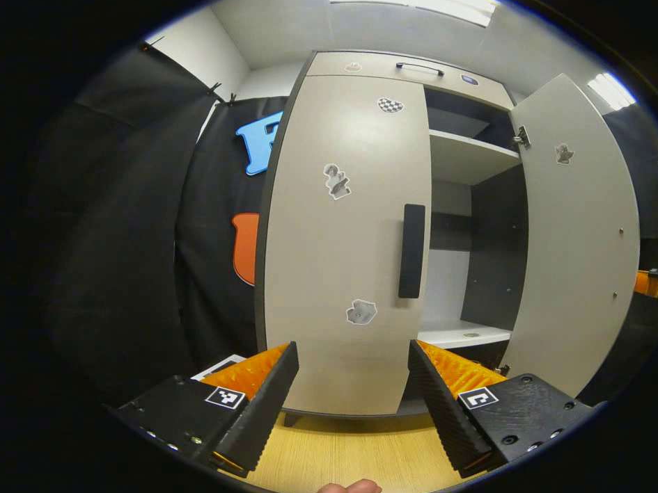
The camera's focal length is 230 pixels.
> distance camera the spot at [191, 353]
Give it in cm. Round it.
68
> Distance of the spot at [397, 362] from the lens? Give it in cm. Round it.
31
> Is it the spot at [205, 316] or the spot at [278, 297] that's farther from the camera?
spot at [205, 316]
> Give me the depth of the spot at [374, 269]. Give it in cm. Round it.
32
> What's the distance to the spot at [343, 403] from the camera position? Give it in cm. Round it.
32
> Straight-line distance, the spot at [427, 158] to the spot at [191, 353]? Give it in cm. Round it.
105
> Are the camera and the spot at [427, 158] separated by more than 60 cm?
No.
